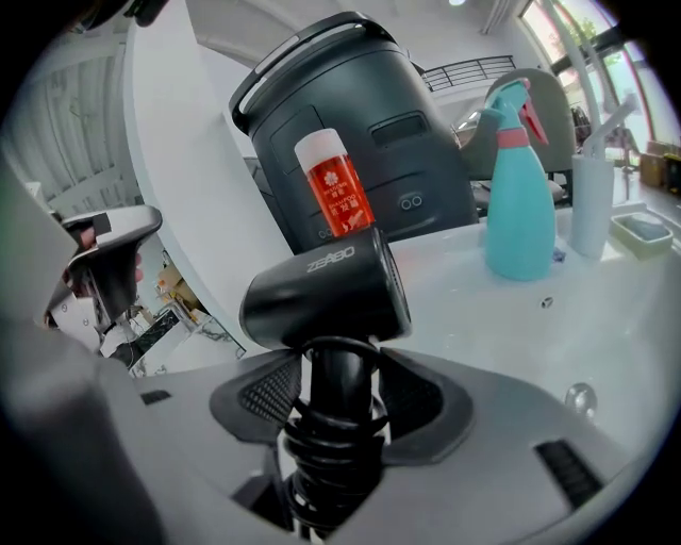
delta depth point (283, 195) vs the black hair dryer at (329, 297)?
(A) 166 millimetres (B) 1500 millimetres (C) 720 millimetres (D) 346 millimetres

(D)

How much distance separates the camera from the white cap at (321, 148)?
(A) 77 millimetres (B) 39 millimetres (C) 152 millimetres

(C)

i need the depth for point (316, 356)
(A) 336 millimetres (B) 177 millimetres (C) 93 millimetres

(C)

